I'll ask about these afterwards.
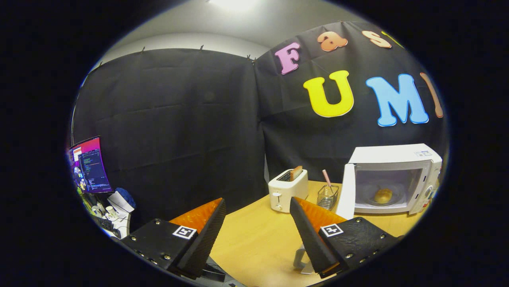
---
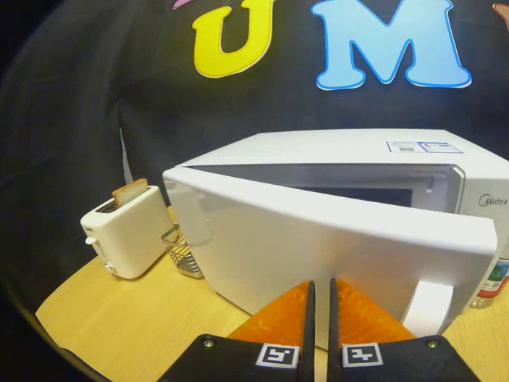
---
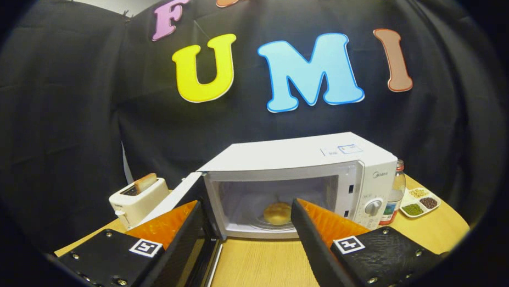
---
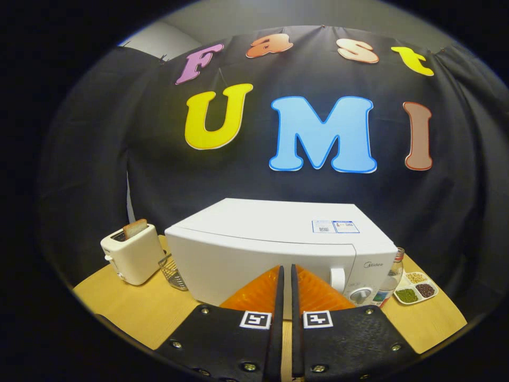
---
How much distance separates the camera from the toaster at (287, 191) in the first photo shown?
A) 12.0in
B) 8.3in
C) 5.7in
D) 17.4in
D)

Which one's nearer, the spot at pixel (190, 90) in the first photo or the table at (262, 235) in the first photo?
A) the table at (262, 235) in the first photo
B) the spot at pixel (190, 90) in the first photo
A)

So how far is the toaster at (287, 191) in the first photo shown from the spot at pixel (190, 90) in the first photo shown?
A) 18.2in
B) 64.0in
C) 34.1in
C)

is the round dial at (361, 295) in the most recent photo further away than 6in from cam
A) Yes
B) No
A)

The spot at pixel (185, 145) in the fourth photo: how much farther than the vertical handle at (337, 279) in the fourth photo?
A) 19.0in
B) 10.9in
A)

